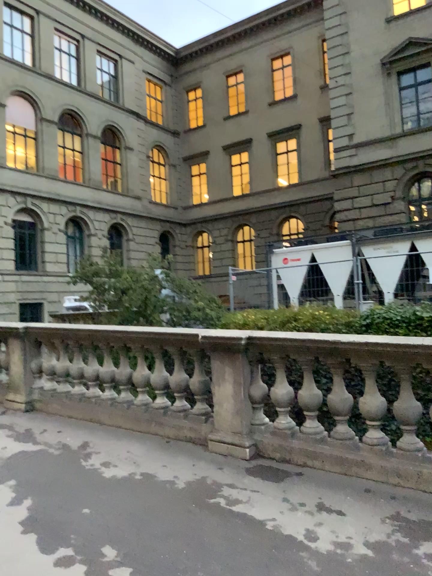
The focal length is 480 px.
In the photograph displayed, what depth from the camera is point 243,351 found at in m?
4.21

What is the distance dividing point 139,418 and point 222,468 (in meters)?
1.37

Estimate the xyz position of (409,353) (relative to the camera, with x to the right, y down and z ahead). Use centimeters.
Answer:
(139, 51, 344)

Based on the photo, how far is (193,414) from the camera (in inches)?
187

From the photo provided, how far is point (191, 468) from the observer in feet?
12.8

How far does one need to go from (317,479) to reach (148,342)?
211 cm

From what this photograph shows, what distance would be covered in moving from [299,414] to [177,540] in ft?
5.06

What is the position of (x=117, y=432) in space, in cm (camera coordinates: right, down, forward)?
(-101, 154, 493)

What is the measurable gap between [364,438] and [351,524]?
822 mm

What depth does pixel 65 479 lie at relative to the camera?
3.76 m

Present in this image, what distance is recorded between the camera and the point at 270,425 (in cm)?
409

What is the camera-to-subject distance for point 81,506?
330 cm

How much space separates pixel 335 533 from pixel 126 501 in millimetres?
1424

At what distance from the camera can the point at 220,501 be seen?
3291 millimetres

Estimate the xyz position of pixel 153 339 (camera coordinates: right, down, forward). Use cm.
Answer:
(-62, 58, 482)

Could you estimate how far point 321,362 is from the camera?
3.83 m

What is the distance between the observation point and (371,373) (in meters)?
3.61
